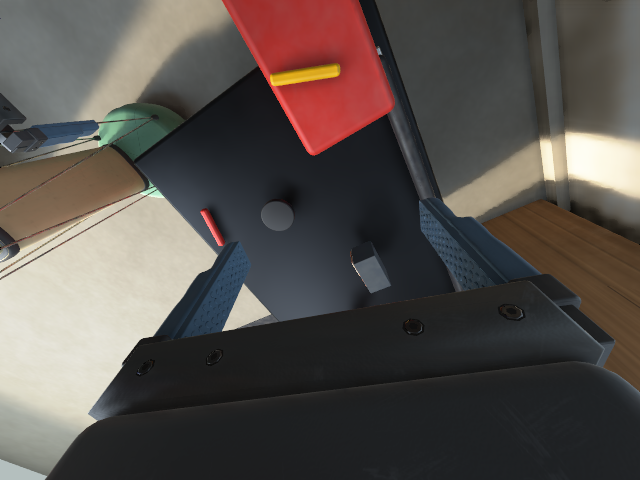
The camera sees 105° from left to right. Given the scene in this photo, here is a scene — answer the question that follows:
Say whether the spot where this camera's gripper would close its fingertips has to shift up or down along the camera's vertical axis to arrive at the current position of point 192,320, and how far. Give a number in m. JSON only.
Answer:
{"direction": "down", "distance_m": 0.036}

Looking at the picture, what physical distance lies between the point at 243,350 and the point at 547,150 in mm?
2053

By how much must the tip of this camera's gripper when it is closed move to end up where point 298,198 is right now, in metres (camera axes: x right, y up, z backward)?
(-0.073, 0.128, -0.622)

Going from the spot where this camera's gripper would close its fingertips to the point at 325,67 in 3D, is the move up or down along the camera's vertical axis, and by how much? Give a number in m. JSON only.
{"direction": "up", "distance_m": 0.328}

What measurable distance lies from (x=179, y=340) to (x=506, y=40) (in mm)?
1881

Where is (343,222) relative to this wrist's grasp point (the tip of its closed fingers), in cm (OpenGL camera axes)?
(7.3, 5.5, -66.0)

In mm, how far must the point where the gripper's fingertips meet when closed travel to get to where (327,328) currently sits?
94

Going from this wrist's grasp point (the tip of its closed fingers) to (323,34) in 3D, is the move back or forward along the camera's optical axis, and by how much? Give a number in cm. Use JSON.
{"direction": "forward", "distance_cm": 30.9}

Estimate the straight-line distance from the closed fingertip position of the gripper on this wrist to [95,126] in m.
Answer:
0.352

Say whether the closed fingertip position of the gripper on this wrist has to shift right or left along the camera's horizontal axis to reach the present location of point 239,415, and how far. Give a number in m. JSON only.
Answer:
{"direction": "left", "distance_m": 0.021}

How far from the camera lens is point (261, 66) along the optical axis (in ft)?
1.620

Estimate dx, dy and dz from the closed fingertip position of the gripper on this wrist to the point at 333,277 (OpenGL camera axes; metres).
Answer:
(0.046, -0.145, -0.776)

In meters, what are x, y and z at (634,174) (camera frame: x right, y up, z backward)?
(1.453, 0.303, -1.131)

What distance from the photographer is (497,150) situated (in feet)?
5.013

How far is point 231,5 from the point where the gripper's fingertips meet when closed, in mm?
542

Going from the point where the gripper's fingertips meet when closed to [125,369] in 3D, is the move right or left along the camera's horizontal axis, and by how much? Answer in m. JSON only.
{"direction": "left", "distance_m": 0.059}

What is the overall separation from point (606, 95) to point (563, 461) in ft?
5.801

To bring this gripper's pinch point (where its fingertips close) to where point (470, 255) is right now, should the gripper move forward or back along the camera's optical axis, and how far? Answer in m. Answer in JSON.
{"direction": "back", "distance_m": 0.062}

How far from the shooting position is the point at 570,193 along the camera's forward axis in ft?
5.088

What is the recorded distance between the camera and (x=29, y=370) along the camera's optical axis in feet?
9.513
